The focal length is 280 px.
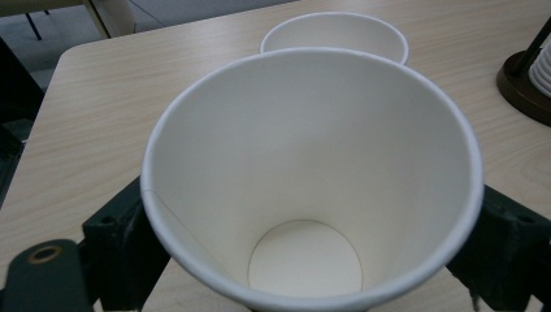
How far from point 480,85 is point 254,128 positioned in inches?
9.94

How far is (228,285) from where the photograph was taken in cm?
5.0

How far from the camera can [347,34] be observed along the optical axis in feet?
0.554

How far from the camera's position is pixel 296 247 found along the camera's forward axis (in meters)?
0.151

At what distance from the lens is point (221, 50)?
12.80 inches

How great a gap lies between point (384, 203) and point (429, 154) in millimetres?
30

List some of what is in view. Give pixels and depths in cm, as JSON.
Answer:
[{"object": "matching holder", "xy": [519, 83], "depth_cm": 23.5}, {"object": "cup", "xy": [312, 169], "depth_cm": 12.9}]

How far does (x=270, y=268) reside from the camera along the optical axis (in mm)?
144

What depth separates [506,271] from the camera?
0.200 feet

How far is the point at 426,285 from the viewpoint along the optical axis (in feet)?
0.504

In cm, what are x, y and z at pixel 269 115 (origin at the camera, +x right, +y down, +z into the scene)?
(-0.2, -1.5, 10.6)

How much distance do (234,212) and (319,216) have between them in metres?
0.057

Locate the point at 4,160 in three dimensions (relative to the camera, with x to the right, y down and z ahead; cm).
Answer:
(-100.7, 1.5, 104.0)

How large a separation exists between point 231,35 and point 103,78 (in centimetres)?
15.4

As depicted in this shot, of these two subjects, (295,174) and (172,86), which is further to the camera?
(172,86)

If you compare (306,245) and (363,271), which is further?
(306,245)

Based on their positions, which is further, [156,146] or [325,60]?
[325,60]

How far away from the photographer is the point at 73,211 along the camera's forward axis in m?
0.198
